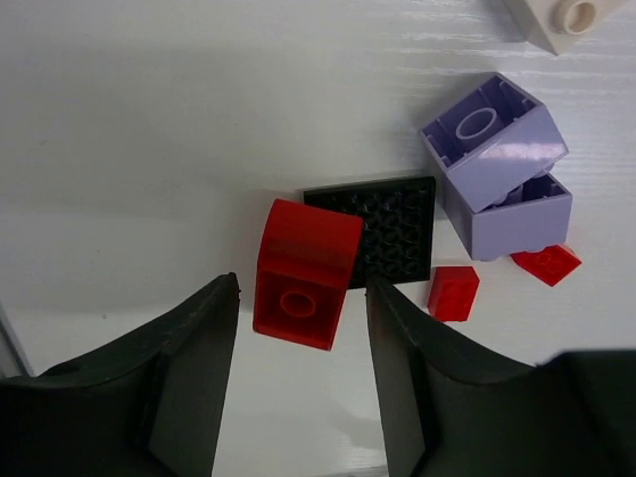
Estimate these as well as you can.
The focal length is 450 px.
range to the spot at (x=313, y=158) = 156 mm
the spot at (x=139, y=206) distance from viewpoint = 163 mm
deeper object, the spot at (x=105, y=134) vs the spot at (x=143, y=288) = the spot at (x=143, y=288)
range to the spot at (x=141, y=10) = 126 mm
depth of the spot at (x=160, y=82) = 138 mm
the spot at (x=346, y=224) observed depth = 152 mm
